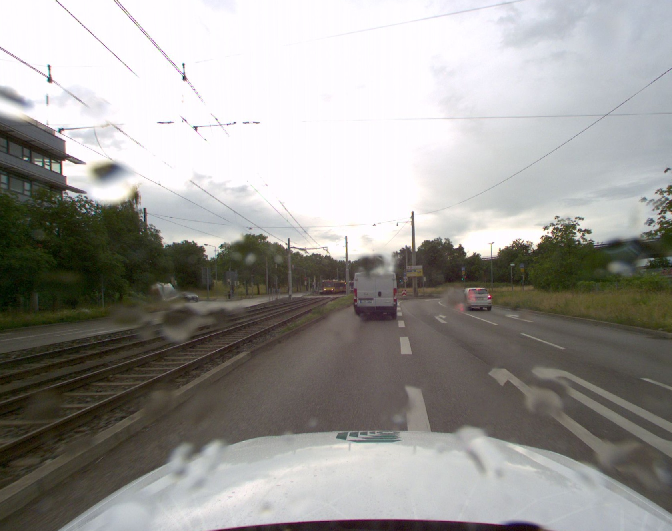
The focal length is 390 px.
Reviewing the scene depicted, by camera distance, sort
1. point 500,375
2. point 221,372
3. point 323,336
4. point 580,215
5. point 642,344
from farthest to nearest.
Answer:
point 580,215 > point 323,336 > point 642,344 > point 221,372 > point 500,375

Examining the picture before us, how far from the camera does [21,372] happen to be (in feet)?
26.6

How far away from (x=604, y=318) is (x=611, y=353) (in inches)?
293

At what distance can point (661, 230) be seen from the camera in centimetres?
1484

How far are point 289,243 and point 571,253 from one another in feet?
128

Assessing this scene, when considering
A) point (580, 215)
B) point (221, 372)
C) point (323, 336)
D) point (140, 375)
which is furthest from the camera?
point (580, 215)

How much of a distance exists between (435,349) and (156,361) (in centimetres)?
671

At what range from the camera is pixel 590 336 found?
1076cm

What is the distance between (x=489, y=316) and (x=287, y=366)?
1502cm

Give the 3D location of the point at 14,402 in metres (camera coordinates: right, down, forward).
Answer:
(-4.62, 1.97, 5.87)

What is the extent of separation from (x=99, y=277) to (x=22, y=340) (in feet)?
66.0

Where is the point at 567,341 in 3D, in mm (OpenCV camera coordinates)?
(6279, 2029, 9953)

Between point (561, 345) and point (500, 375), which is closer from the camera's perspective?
point (500, 375)

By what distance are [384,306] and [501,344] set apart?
24.9 feet

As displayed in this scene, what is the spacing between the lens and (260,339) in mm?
11585

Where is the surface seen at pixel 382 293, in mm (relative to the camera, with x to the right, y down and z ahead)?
(2122, 1266, 17124)

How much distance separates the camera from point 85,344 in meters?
12.9

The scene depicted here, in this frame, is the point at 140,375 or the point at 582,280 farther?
the point at 582,280

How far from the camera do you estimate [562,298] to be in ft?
68.8

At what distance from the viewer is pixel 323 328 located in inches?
574

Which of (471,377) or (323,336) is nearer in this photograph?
(471,377)

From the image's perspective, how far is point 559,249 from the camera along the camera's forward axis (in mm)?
23979

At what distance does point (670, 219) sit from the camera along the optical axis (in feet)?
51.6
